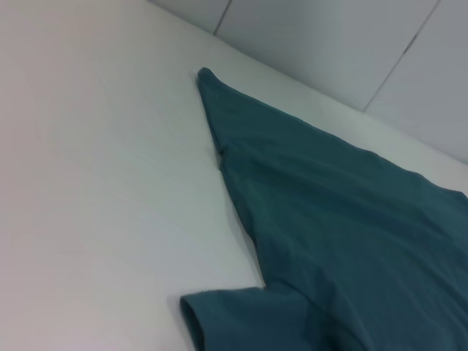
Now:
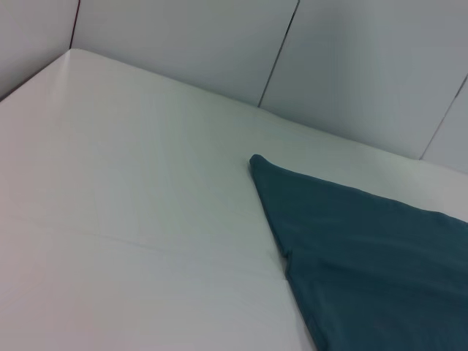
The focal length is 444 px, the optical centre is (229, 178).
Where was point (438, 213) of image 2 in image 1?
[372, 152]
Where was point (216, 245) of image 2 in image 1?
[154, 130]
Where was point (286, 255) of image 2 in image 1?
[221, 151]
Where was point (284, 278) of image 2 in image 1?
[218, 169]
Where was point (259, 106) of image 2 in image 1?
[214, 34]
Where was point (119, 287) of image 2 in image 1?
[45, 139]
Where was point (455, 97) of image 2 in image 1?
[403, 53]
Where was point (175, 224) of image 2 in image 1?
[112, 104]
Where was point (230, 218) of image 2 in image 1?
[171, 113]
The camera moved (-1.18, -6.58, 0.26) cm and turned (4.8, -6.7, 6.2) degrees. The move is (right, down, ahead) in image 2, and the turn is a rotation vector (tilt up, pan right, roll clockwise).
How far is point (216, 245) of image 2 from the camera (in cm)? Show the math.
In image 1: (154, 130)
Lens distortion: small
Corrected for the turn = (154, 130) rotated by (-4.8, 6.7, -6.2) degrees = (204, 173)
Parallax in y = 173 - 245 = -72 px
Pixels from centre = 173 - 178 = -5 px
Depth = (focal length * move down - pixels from centre * move ahead) / parallax = (444 * (-6.58) - (-5) * 0.26) / (-72) = (-2921.52 - (-1.3)) / (-72) = -2920.22 / (-72) = 40.6 cm
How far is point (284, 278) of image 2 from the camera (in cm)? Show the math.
In image 1: (218, 169)
Lens distortion: small
Corrected for the turn = (218, 169) rotated by (-4.8, 6.7, -6.2) degrees = (271, 205)
Parallax in y = 205 - 278 = -73 px
Pixels from centre = 205 - 178 = 27 px
Depth = (focal length * move down - pixels from centre * move ahead) / parallax = (444 * (-6.58) - 27 * 0.26) / (-73) = (-2921.52 - 7.02) / (-73) = -2928.54 / (-73) = 40.1 cm
